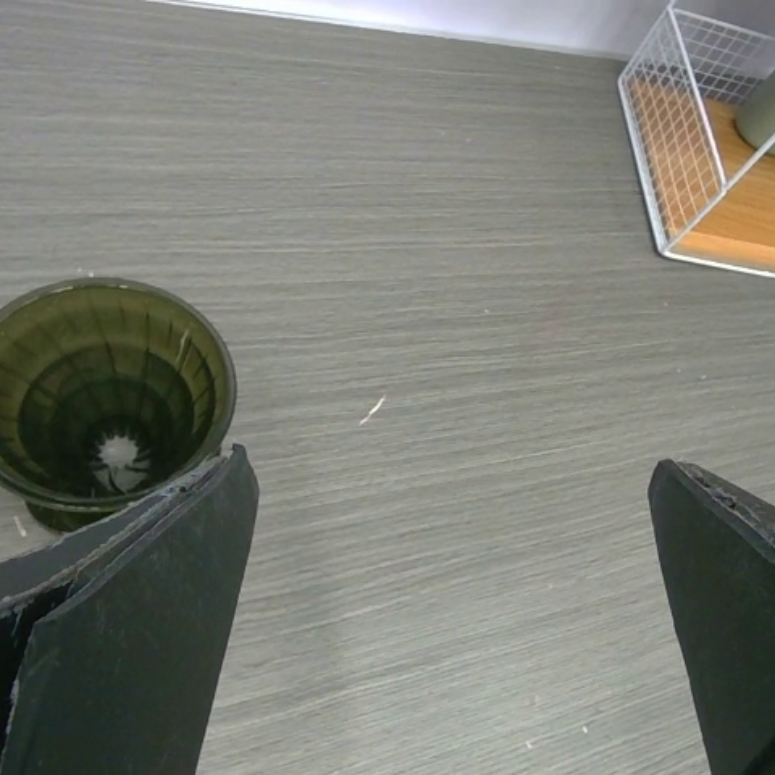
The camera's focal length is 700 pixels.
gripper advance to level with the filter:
137 millimeters
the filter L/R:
left
